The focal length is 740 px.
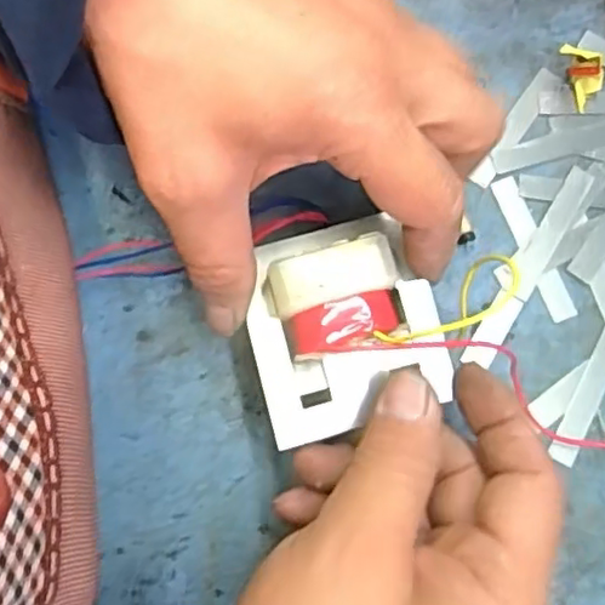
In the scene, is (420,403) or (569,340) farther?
(569,340)

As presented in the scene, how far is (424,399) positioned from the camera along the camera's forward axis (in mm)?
236

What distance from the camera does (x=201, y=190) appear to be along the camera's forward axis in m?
0.225

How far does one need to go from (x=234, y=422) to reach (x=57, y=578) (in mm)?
110

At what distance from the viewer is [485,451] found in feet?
0.809

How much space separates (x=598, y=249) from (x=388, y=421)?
14.2 cm

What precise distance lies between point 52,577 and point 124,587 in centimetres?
10.1

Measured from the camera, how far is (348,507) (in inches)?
8.86

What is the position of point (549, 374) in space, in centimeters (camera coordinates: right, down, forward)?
(10.3, 2.9, 30.9)

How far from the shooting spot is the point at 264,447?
0.303 metres

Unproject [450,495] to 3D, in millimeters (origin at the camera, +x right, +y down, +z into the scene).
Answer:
(50, 64, 254)

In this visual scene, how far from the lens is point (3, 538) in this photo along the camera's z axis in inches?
7.04

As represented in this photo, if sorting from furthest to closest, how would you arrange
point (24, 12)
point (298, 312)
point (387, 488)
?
point (298, 312) → point (387, 488) → point (24, 12)

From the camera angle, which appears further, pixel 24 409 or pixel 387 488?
pixel 387 488

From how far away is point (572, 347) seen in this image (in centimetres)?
31.1

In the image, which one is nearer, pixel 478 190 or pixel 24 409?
pixel 24 409

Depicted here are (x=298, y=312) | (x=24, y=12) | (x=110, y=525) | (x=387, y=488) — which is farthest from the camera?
(x=110, y=525)

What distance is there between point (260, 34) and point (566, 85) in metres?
0.182

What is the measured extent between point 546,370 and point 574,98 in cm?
12.5

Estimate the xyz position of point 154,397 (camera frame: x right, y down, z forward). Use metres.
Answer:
(-0.059, 0.037, 0.305)

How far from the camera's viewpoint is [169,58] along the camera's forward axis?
8.17 inches

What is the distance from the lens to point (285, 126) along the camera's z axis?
0.697ft

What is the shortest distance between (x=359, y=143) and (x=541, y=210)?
13.8 centimetres
